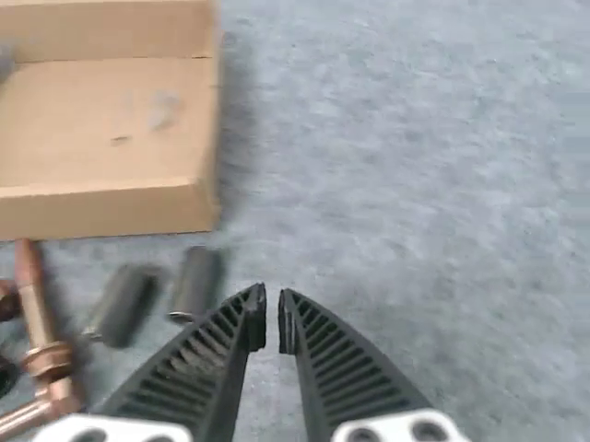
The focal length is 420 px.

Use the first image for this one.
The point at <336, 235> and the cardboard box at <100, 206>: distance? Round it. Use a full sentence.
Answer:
The distance separating the point at <336, 235> and the cardboard box at <100, 206> is roughly 11cm.
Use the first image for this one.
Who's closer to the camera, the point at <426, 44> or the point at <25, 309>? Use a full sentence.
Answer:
Measured from the camera, the closer of the point at <426, 44> and the point at <25, 309> is the point at <25, 309>.
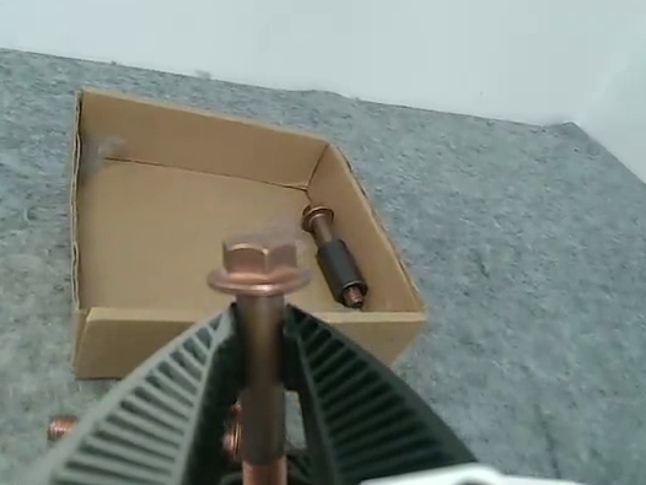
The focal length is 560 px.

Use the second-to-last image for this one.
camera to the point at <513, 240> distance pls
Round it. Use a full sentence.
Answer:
The distance from the camera to the point at <513, 240> is 21cm.
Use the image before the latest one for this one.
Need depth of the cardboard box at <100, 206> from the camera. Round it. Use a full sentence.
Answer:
The cardboard box at <100, 206> has a depth from the camera of 20cm.
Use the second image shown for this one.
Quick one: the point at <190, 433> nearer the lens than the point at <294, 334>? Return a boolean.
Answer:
True
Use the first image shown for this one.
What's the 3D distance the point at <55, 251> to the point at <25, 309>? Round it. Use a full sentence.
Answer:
The vector from the point at <55, 251> to the point at <25, 309> has a length of 3cm.
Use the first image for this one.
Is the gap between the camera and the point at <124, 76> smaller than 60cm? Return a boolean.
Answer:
True
